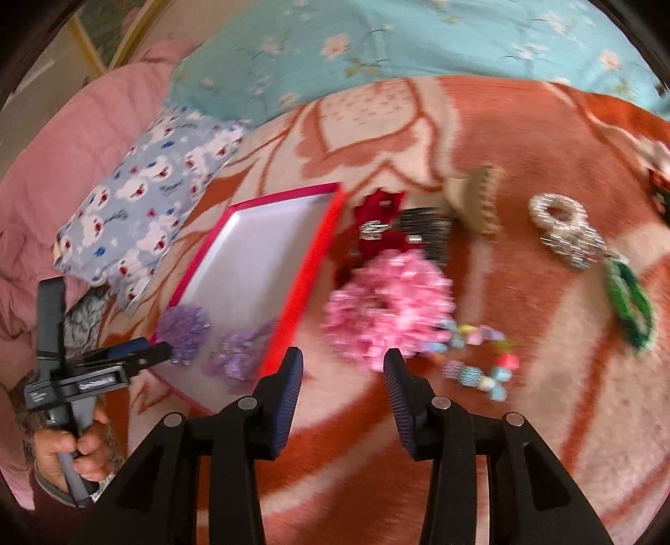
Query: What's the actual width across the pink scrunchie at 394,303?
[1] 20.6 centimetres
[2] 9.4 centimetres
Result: [2]
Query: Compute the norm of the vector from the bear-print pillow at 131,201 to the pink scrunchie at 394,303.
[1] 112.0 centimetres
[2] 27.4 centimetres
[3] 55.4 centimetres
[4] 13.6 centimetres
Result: [3]
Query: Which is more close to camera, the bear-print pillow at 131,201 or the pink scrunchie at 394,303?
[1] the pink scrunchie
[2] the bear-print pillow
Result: [1]
